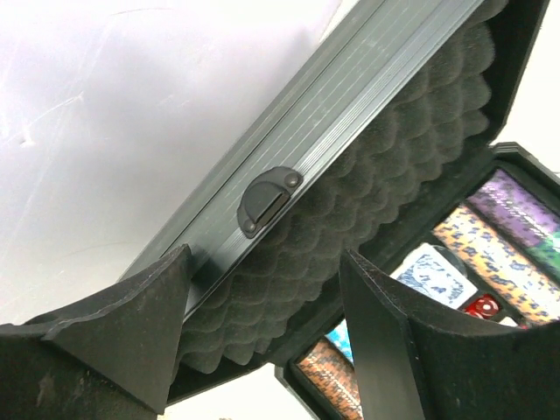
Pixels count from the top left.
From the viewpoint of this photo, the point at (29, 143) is 181 millimeters away.
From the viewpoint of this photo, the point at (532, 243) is 302 millimeters away.
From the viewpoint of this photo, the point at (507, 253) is 306 millimeters away.
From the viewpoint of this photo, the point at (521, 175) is 302 millimeters away.
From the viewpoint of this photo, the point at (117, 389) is 79 millimeters away.
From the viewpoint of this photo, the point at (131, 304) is 87 millimeters away.
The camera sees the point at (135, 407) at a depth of 88 millimeters.
